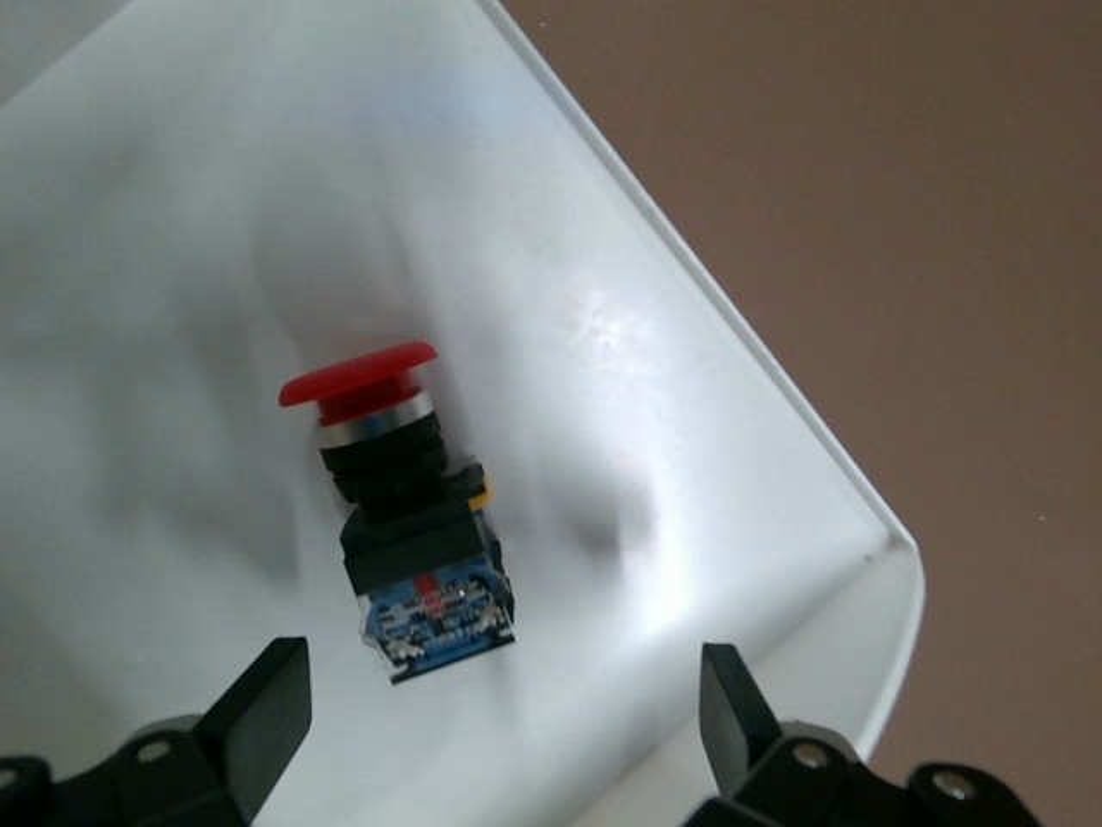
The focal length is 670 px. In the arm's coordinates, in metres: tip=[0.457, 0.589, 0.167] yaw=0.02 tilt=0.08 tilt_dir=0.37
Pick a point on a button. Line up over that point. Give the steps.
Button: at (398, 517)
Where the gripper would land: (511, 651)
Offset right in the image: about -0.026 m
Offset up in the image: about 0.036 m
Image right, in the arm's axes = (cos(yaw), sin(yaw)) = (cos(0.02), sin(0.02)) = (1.000, 0.020)
Image up, in the arm's axes = (-sin(yaw), cos(yaw)) = (-0.020, 1.000)
Move = offset right * image right + offset up * image up = -0.026 * (1.000, 0.020) + 0.036 * (-0.020, 1.000) = (-0.027, 0.035) m
New position = tip + move = (0.457, 0.589) + (-0.027, 0.035) = (0.430, 0.624) m
Length of the move = sqrt((-0.027)^2 + 0.035^2) = 0.044 m
Lined up to begin with (within 0.02 m)? 0.044 >= 0.02, so no
